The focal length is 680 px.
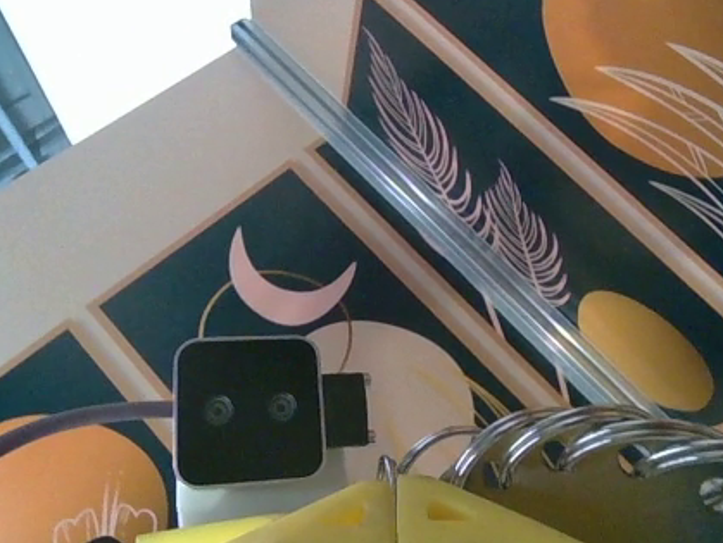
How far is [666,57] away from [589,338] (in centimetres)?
42.2

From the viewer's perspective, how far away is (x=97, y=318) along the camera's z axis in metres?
0.827

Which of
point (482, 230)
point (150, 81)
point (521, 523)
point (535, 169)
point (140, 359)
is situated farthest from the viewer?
point (150, 81)

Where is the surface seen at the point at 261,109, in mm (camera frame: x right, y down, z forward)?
(-140, -227, 956)

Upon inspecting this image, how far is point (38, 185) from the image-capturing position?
87.1 centimetres

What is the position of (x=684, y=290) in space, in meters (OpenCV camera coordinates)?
(0.318, 0.019, 0.659)

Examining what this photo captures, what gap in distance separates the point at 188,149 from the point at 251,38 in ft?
0.618

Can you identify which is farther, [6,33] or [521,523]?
[6,33]

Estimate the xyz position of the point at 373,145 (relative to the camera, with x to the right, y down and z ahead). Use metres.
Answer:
(0.017, -0.171, 0.926)

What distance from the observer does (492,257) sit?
88.2 cm

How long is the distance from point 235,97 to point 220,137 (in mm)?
67

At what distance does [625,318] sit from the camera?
760 mm

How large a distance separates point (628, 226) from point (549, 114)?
0.446 feet

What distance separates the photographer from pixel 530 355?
87.1cm

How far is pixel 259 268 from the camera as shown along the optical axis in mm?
876

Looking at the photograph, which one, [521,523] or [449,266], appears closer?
[521,523]

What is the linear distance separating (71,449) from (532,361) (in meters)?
0.558

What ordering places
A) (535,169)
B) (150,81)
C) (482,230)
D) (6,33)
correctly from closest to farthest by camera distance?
1. (535,169)
2. (482,230)
3. (150,81)
4. (6,33)

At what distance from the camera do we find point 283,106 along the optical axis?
963 mm

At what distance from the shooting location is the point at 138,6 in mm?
1305

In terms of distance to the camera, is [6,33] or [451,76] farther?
[6,33]

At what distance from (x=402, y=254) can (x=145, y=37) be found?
2.716ft

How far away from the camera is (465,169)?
2.673 ft
